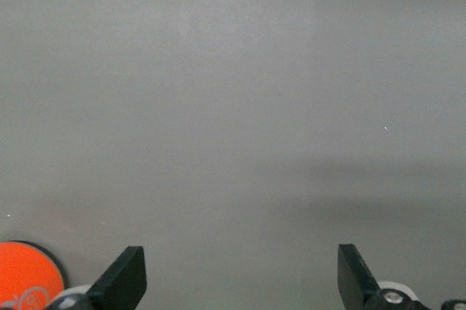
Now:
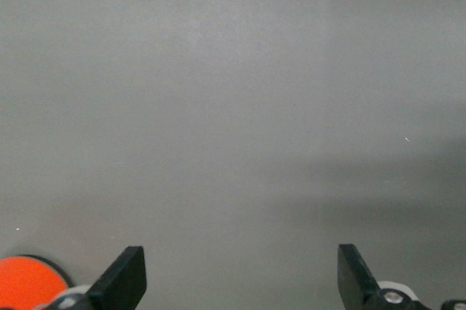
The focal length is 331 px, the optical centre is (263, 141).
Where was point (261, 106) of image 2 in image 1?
[248, 96]
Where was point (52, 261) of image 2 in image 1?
[43, 247]
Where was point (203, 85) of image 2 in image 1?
[192, 75]
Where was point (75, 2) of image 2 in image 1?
out of view
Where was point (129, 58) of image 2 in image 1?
[120, 48]
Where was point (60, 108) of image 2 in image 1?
[52, 96]
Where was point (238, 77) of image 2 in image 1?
[227, 68]
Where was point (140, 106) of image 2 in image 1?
[131, 95]
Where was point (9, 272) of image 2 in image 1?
[0, 257]
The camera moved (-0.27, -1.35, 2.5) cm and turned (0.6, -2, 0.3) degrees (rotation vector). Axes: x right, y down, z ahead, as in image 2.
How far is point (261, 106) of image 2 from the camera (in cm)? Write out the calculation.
In image 1: (248, 96)
Lens distortion: small
Corrected for the turn = (248, 96) rotated by (-0.6, 2, -0.3) degrees = (259, 100)
Parallax in y = 100 - 106 = -6 px, too small to triangulate
Depth by eye ≈ 54.2 cm
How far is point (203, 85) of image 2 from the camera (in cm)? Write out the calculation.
In image 1: (192, 75)
Lens distortion: small
Corrected for the turn = (192, 75) rotated by (-0.6, 2, -0.3) degrees = (204, 79)
Parallax in y = 79 - 85 = -6 px, too small to triangulate
Depth by eye ≈ 54.2 cm
